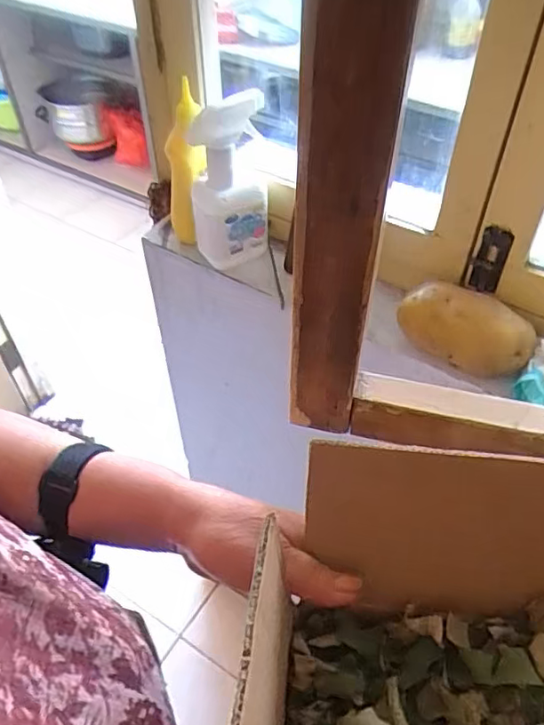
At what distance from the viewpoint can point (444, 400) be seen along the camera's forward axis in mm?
369

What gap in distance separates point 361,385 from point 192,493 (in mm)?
128

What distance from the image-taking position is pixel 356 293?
305mm

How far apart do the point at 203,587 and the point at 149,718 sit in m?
1.141

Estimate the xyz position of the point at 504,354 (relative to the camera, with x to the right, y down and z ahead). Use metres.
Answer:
(0.217, -0.008, 0.541)

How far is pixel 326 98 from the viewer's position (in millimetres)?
259

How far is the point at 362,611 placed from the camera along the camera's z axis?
1.130 feet

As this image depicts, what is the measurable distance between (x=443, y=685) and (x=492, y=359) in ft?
1.049

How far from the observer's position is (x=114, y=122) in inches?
94.59

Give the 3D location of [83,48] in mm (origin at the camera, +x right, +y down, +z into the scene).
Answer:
(-772, -1284, 2371)

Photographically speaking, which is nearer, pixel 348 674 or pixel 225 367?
pixel 348 674

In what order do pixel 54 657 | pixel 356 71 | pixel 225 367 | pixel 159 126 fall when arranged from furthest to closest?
pixel 225 367 > pixel 159 126 > pixel 54 657 > pixel 356 71

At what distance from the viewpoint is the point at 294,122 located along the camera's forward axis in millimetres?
600

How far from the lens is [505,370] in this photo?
547mm

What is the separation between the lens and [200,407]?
0.859 meters

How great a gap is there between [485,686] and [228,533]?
0.517 feet

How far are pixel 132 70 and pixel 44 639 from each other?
2301 mm

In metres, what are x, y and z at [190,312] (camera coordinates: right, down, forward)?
(-0.106, -0.065, 0.756)

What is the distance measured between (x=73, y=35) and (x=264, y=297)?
7.606 feet

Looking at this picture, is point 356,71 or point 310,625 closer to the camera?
point 356,71

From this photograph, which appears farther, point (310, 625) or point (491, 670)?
point (310, 625)

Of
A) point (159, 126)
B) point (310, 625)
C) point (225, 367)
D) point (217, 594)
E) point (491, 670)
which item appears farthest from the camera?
point (217, 594)

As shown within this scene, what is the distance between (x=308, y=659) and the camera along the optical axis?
32.2 cm
